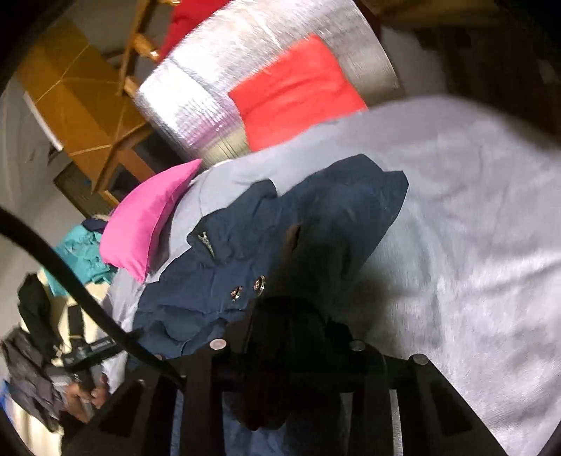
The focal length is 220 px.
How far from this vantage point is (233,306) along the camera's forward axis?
0.205 metres

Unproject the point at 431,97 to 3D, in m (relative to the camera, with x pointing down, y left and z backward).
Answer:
(-0.338, -0.337, -0.311)

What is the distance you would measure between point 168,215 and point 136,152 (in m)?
0.476

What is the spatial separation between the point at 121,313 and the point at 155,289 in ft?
1.230

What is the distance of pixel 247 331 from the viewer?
0.093m

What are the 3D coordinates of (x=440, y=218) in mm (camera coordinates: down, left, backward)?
(-27, -152, -166)

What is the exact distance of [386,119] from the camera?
33.9cm

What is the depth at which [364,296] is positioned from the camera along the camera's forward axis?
169 millimetres

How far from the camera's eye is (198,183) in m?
0.557

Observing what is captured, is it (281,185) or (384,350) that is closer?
(384,350)

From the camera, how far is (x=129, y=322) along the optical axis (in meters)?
0.427

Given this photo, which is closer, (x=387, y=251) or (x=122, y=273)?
(x=387, y=251)

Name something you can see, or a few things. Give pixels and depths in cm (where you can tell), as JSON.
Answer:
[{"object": "silver foil panel", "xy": [236, 55]}, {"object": "wooden cabinet", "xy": [80, 102]}, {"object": "jacket", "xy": [280, 225], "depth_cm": 25.5}]

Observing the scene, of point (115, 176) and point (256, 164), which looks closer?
point (256, 164)

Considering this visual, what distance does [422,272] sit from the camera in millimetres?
151

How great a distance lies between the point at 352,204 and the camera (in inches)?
6.78

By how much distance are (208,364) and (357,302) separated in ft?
0.445

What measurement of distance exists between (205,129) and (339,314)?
903mm
